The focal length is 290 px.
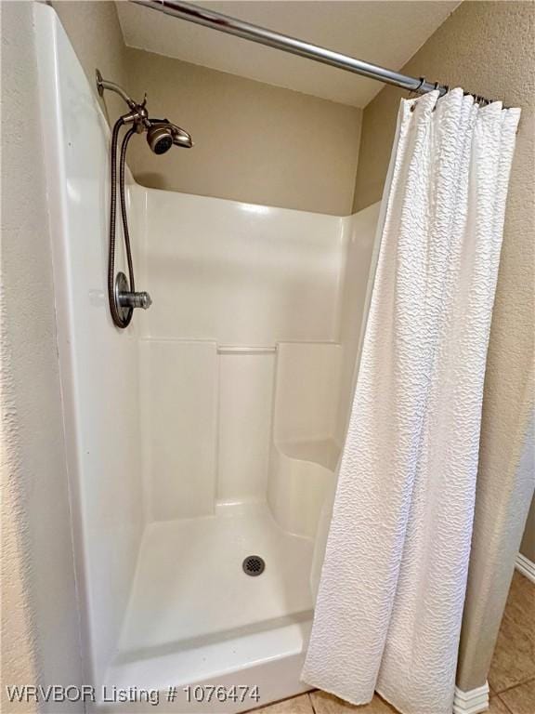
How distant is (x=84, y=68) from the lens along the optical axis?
28.5 inches

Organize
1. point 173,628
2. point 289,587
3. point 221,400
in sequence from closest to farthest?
point 173,628, point 289,587, point 221,400

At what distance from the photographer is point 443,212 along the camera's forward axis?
0.66 meters

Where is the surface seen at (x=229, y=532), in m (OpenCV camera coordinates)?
(-0.19, 0.89, 1.45)

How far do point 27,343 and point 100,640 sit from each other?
84cm

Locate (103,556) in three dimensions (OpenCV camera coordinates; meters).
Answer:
(-0.46, 0.56, 0.81)

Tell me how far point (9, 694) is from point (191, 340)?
1115 mm

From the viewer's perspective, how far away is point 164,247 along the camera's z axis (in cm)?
133

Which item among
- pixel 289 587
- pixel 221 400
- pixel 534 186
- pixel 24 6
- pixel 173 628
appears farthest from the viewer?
pixel 221 400

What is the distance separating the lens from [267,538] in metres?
1.42

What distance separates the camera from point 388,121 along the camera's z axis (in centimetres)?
127

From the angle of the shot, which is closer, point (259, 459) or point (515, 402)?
point (515, 402)

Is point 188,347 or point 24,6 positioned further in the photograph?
point 188,347

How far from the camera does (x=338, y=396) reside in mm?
1596

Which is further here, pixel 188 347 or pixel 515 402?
pixel 188 347

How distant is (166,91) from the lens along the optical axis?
124 centimetres

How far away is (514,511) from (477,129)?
0.96m

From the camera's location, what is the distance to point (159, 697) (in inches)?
30.9

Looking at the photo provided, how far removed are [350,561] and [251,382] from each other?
90cm

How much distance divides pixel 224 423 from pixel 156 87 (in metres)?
1.55

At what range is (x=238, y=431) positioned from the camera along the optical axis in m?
1.55

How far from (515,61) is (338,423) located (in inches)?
56.3

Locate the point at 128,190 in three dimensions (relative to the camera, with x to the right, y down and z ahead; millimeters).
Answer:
(-550, -660, 1135)
